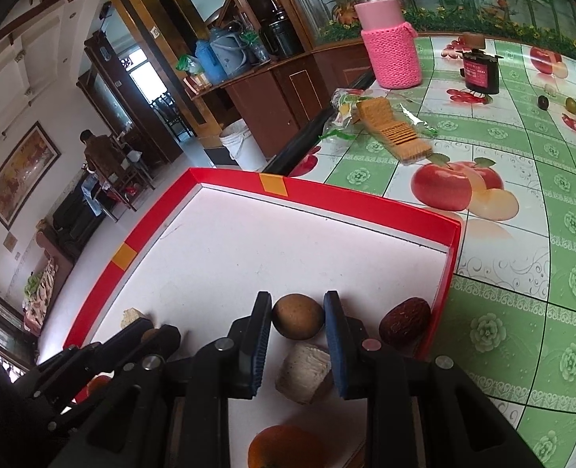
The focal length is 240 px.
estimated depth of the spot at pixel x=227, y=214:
0.216 metres.
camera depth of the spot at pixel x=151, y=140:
2.934 metres.
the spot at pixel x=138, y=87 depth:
2.467 metres.
